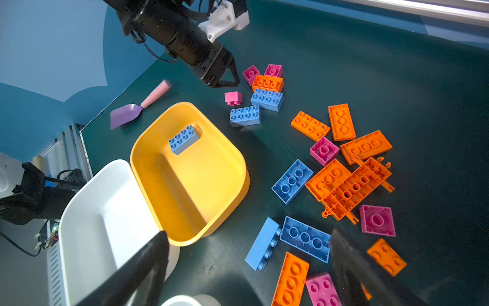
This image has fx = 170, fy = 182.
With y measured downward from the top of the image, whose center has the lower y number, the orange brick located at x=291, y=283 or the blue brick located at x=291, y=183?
The blue brick
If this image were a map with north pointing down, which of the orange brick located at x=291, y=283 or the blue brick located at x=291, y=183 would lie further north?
The orange brick
